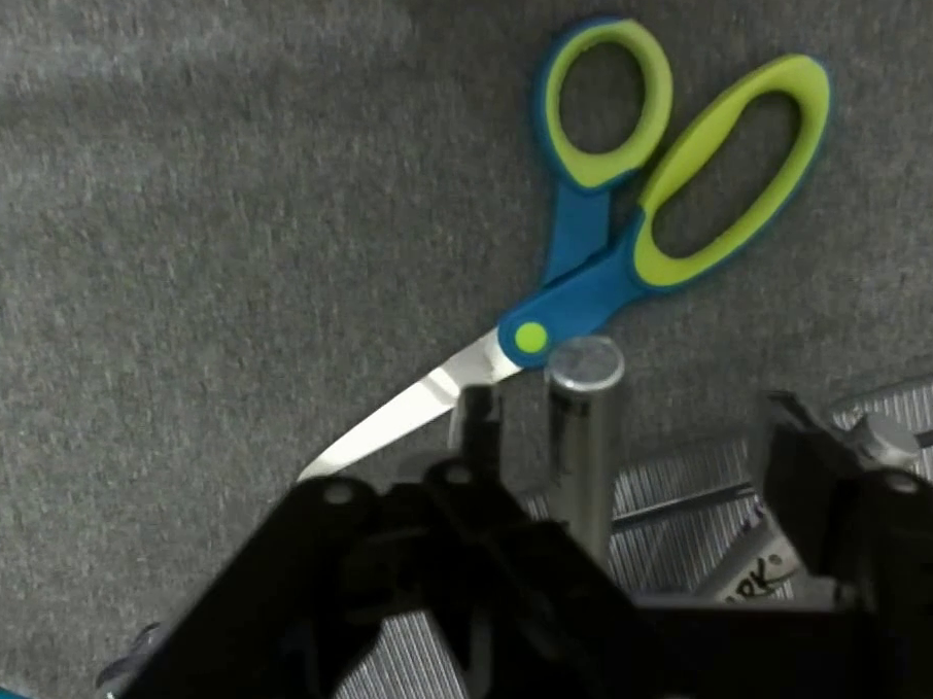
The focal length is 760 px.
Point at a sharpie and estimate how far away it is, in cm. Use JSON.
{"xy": [586, 432], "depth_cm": 14.9}
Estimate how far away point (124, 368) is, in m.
0.25
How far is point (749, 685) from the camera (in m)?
0.08
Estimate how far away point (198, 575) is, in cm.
26.9
